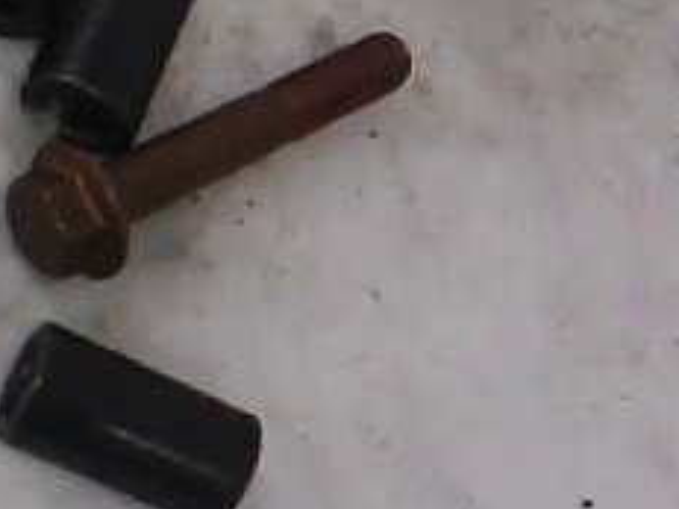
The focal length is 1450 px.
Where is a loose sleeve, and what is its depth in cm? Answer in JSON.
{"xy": [127, 425], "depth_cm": 19.4}
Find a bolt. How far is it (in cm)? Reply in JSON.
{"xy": [207, 154], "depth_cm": 21.2}
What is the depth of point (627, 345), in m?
0.250
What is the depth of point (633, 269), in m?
0.253
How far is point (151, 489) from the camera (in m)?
0.198
